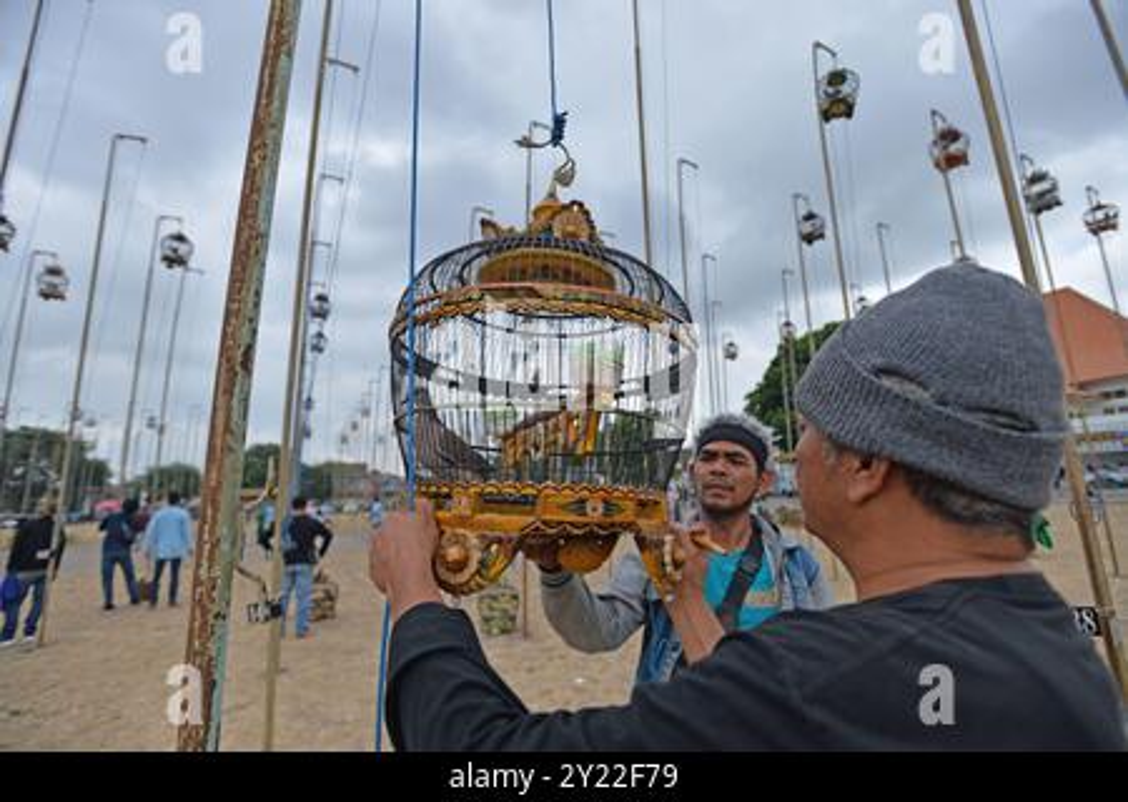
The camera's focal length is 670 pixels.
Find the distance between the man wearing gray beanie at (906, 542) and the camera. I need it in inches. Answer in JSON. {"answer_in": 25.7}
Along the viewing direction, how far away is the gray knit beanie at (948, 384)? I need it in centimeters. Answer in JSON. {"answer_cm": 62.7}
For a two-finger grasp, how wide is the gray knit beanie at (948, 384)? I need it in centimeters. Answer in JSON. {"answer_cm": 20.2}
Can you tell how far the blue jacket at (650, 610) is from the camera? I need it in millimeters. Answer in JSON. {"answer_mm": 1282}
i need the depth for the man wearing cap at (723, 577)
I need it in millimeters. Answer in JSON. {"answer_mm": 1294}
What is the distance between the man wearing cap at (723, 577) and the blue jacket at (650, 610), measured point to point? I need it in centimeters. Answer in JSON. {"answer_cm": 15.4}
